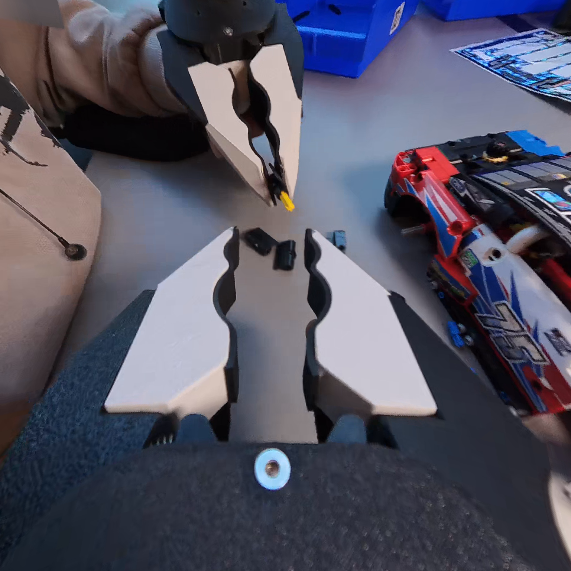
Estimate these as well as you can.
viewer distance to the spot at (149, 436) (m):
0.060
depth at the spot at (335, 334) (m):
0.081
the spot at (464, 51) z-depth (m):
0.396
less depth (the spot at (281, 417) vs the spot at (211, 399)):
spot at (211, 399)
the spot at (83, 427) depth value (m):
0.060
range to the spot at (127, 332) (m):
0.079
